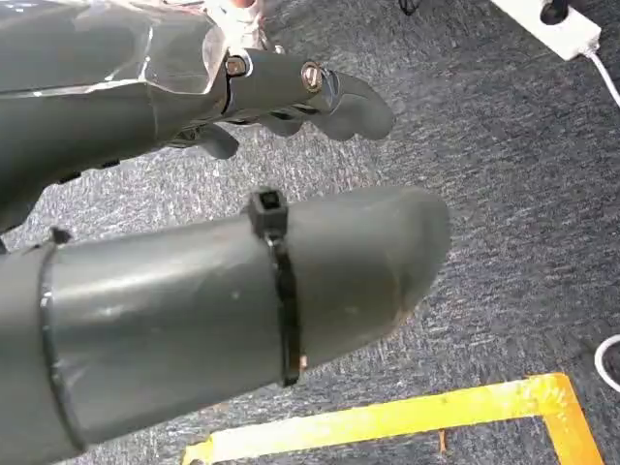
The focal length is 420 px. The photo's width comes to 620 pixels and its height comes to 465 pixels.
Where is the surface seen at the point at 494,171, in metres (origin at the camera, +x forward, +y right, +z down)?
(0.652, 0.284, -0.093)

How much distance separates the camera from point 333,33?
0.853 metres

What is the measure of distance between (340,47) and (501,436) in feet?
2.373

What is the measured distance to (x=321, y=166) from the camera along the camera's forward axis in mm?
763

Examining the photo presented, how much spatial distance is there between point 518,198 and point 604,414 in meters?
0.298

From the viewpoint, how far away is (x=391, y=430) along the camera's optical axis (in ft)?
1.920

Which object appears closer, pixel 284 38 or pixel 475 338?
pixel 475 338

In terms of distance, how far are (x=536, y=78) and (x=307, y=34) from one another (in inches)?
17.82

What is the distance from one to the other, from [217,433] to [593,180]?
2.241ft

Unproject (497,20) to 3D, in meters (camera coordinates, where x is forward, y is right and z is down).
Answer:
(0.731, 0.324, -0.367)

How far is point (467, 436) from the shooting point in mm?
553

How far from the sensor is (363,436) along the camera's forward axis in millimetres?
595

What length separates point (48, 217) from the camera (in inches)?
38.24

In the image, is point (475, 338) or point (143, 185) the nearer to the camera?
point (475, 338)

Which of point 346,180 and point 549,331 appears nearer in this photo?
point 549,331

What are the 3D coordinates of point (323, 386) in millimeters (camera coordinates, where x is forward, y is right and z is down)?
(635, 20, 235)

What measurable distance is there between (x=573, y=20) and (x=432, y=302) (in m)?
0.490

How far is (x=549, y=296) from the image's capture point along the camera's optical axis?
1.876 feet

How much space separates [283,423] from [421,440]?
20.6 cm

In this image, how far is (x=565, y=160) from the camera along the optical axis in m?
0.621

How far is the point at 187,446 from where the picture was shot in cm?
67.4
